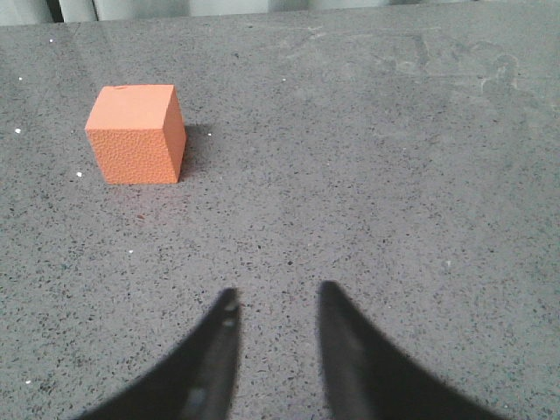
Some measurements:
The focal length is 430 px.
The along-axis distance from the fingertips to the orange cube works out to 23 cm.
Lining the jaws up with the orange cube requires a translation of 11 cm left and 1 cm up.
